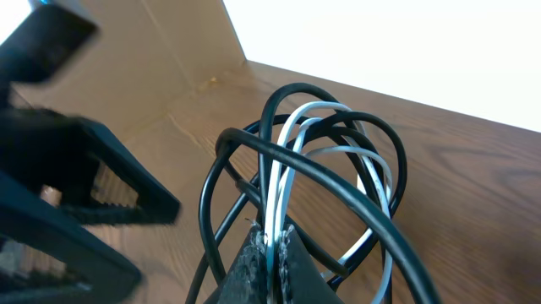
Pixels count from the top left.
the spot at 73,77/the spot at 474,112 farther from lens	The spot at 73,77.
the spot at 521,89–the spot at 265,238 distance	487 mm.
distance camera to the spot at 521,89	390 mm.
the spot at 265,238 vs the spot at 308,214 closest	The spot at 265,238.
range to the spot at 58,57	125 mm.
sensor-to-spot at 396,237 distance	73 mm.
